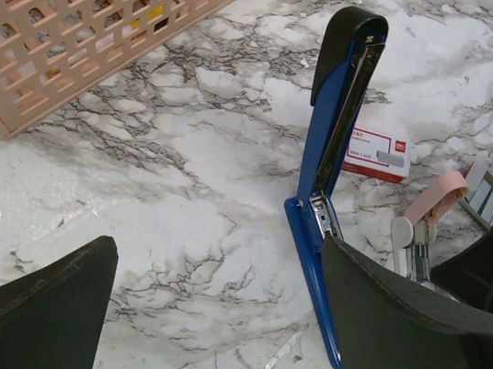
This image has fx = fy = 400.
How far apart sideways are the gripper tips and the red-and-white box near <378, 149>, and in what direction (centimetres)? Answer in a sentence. The off-center distance of the red-and-white box near <378, 149> from the gripper centerline is 13.1 centimetres right.
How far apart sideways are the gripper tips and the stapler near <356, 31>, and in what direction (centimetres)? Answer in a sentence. The off-center distance of the stapler near <356, 31> from the gripper centerline is 7.0 centimetres right.
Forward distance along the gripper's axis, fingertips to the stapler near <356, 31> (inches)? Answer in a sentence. Along the gripper's pointing direction, the stapler near <356, 31> lies ahead of the fingertips by 4.5 inches.
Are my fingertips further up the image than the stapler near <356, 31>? No.
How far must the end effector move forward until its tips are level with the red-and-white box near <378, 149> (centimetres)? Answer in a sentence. In the gripper's forward direction, the gap from the tips to the red-and-white box near <378, 149> measures 17.0 centimetres.
